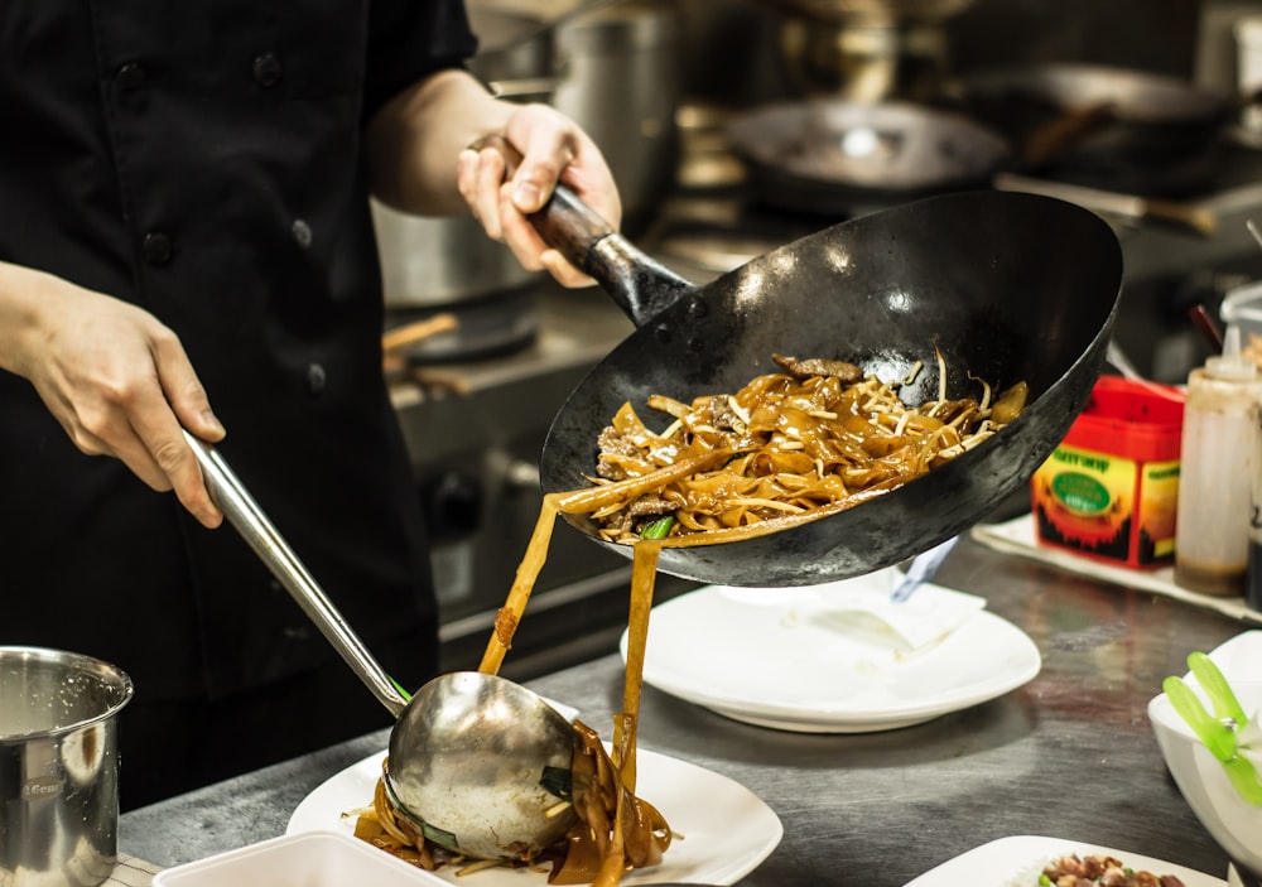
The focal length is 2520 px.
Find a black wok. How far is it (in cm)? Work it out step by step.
Position in the image: (880, 323)
Edges: (557, 419), (1112, 308)
Span in pixels = √((1112 - 557)² + (419 - 308)²) = 566 px
Physical span ≈ 33.6 cm
Depth = focal length × physical span / span in pixels = 2520 × 33.6 / 566 = 149.6 cm
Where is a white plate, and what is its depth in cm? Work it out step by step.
Position in the image: (831, 655)
Edges: (622, 647), (1039, 663)
Span in pixels = √((1039 - 622)² + (663 - 647)²) = 417 px
Physical span ≈ 26.3 cm
Depth = focal length × physical span / span in pixels = 2520 × 26.3 / 417 = 158.9 cm
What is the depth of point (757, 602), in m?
1.679
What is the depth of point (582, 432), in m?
1.488
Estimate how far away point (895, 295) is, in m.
1.525
